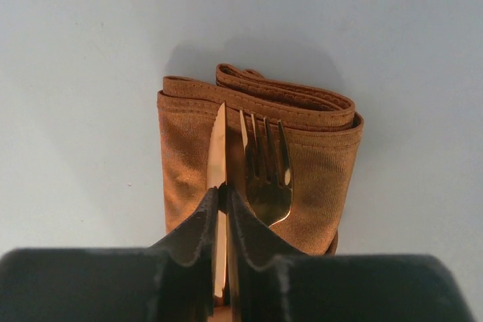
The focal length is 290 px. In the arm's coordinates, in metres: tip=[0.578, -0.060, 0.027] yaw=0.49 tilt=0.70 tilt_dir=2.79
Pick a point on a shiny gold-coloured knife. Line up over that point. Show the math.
Shiny gold-coloured knife: pixel (216, 152)
Going straight down, the gripper lands at: (231, 186)
Offset right in the image ≈ 0.001 m
Offset up in the image ≈ 0.025 m
Image right, in the arm's axes = (cos(yaw), sin(yaw)) = (cos(0.49), sin(0.49)) = (0.882, 0.471)
Image up, in the arm's axes = (-sin(yaw), cos(yaw)) = (-0.471, 0.882)
Move = offset right × image right + offset up × image up = 0.001 × (0.882, 0.471) + 0.025 × (-0.471, 0.882) = (-0.011, 0.023) m
Goal = tip + move = (0.578, -0.060) + (-0.011, 0.023) = (0.567, -0.037) m
Distance to move = √((-0.011)² + 0.023²) = 0.025 m
Lined up before the move (within 0.02 m)? 0.025 ≥ 0.02, so no
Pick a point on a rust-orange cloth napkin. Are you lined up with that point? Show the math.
Rust-orange cloth napkin: pixel (323, 123)
Going straight down, the gripper lands at: (231, 186)
Offset right in the image ≈ 0.047 m
Offset up in the image ≈ 0.045 m
Image right, in the arm's axes = (cos(yaw), sin(yaw)) = (cos(0.49), sin(0.49)) = (0.882, 0.471)
Image up, in the arm's axes = (-sin(yaw), cos(yaw)) = (-0.471, 0.882)
Move = offset right × image right + offset up × image up = 0.047 × (0.882, 0.471) + 0.045 × (-0.471, 0.882) = (0.020, 0.062) m
Goal = tip + move = (0.578, -0.060) + (0.020, 0.062) = (0.598, 0.002) m
Distance to move = √(0.020² + 0.062²) = 0.065 m
Lined up (within 0.02 m)? 0.065 ≥ 0.02, so no
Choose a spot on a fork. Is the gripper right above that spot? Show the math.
Fork: pixel (267, 172)
Going straight down, the gripper lands at: (231, 186)
Offset right in the image ≈ 0.027 m
Offset up in the image ≈ 0.022 m
Image right, in the arm's axes = (cos(yaw), sin(yaw)) = (cos(0.49), sin(0.49)) = (0.882, 0.471)
Image up, in the arm's axes = (-sin(yaw), cos(yaw)) = (-0.471, 0.882)
Move = offset right × image right + offset up × image up = 0.027 × (0.882, 0.471) + 0.022 × (-0.471, 0.882) = (0.013, 0.032) m
Goal = tip + move = (0.578, -0.060) + (0.013, 0.032) = (0.591, -0.028) m
Distance to move = √(0.013² + 0.032²) = 0.035 m
Lined up (within 0.02 m)? 0.035 ≥ 0.02, so no
